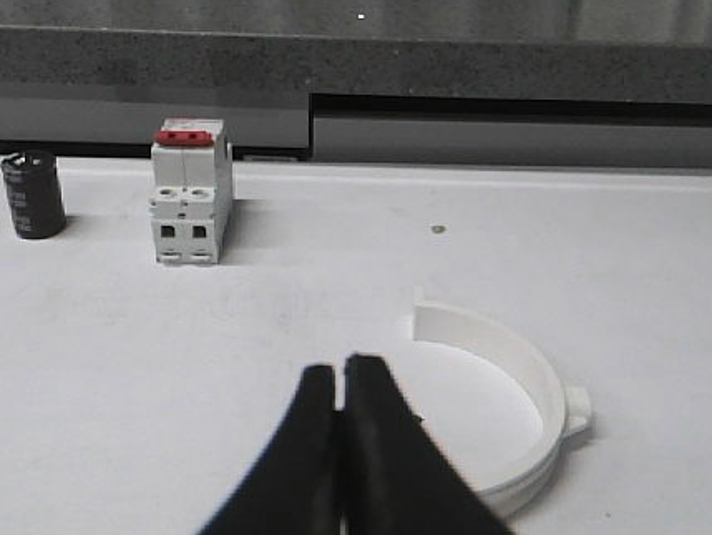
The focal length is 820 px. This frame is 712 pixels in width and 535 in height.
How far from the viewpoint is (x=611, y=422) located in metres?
0.37

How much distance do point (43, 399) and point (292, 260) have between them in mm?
159

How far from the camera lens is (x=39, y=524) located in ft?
1.04

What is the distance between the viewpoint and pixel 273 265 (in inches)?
18.53

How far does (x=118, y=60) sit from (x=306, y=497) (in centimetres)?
50.0

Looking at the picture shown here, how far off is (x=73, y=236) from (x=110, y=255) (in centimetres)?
3.2

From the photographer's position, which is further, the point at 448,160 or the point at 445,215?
the point at 448,160

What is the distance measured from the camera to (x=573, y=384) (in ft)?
1.29

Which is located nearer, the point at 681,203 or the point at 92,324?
the point at 92,324

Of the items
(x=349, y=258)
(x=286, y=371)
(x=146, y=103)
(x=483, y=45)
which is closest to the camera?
(x=286, y=371)

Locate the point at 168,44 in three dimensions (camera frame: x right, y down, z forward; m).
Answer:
(-0.123, -0.146, 0.524)

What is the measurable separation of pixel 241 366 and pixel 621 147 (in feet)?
1.10

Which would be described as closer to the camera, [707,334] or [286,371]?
[286,371]

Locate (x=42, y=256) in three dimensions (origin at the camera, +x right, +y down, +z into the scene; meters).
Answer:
(-0.182, -0.006, 0.473)

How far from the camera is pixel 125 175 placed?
0.56 meters

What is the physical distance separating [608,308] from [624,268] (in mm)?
44

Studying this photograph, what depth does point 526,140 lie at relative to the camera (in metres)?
0.58

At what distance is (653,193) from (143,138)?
35.5 centimetres

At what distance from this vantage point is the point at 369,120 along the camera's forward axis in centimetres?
56.9

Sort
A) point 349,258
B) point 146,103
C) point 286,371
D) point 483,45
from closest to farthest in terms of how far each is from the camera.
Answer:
point 286,371 < point 349,258 < point 483,45 < point 146,103

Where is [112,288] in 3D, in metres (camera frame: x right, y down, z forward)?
(-0.133, 0.011, 0.448)

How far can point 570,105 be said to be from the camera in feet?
1.88

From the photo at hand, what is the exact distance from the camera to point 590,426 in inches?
14.55
